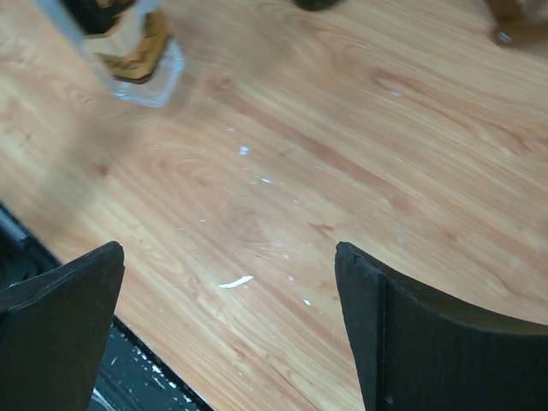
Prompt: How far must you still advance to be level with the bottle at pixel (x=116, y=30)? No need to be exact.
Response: about 0.20 m

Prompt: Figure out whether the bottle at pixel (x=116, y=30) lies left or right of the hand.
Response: left

